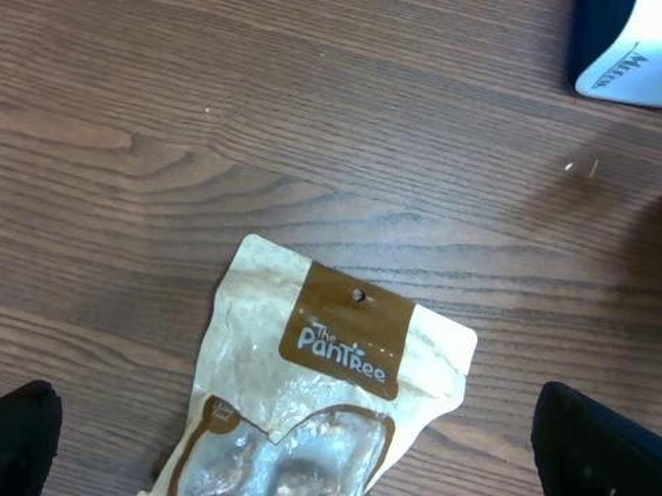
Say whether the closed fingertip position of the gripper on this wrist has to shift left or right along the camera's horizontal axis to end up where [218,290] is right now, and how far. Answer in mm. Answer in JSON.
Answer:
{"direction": "left", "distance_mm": 58}

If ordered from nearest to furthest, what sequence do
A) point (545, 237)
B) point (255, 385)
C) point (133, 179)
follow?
point (255, 385) < point (133, 179) < point (545, 237)

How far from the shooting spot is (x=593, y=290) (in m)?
0.302

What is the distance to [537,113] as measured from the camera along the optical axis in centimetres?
30.7

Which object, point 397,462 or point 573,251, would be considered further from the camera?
point 573,251

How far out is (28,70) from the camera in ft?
0.883

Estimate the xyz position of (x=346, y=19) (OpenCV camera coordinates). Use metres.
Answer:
(0.010, -0.151, 0.297)

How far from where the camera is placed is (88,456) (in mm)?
256

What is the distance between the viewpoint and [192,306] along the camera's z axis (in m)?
0.270

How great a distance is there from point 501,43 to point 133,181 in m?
0.259

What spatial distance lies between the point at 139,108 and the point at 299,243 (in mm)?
134

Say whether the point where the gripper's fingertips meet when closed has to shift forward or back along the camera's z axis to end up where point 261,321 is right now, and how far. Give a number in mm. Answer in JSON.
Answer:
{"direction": "forward", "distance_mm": 155}

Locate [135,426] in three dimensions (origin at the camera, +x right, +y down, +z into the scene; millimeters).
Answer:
(-118, 108, 261)

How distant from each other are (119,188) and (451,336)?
227 millimetres

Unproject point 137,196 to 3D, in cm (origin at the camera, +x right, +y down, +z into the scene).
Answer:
(-12.2, -3.3, 27.1)

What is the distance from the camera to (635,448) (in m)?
0.070

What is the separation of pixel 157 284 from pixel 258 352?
0.257ft

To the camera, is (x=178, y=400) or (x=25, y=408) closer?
(x=25, y=408)

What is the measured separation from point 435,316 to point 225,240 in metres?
0.139

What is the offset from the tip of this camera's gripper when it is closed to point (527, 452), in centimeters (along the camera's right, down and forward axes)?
(4.9, 0.7, -0.2)

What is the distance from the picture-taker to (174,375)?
26.6cm

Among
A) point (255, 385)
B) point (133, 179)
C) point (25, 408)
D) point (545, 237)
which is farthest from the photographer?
point (545, 237)

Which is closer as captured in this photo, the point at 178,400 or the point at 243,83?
the point at 178,400

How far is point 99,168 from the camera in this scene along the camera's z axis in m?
0.270

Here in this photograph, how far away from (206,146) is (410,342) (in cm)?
17.5

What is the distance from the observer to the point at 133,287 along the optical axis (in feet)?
0.875

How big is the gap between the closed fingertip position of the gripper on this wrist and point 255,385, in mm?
163
